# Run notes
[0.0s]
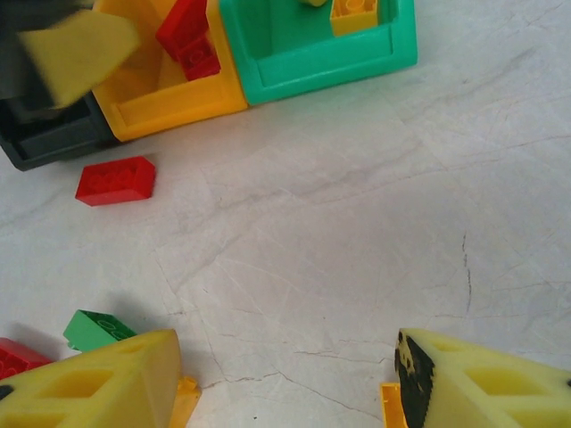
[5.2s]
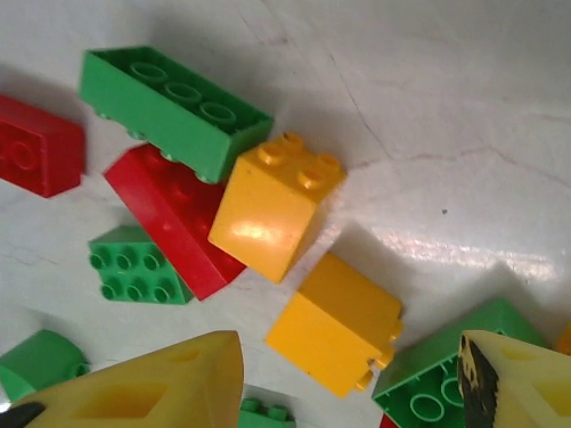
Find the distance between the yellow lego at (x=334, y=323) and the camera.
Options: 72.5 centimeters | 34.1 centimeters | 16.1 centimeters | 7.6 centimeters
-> 16.1 centimeters
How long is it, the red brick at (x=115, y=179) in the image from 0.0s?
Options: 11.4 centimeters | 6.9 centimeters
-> 6.9 centimeters
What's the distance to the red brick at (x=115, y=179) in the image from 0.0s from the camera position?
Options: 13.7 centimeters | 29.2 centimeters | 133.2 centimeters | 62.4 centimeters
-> 29.2 centimeters
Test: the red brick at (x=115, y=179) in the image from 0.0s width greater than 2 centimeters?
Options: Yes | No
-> Yes
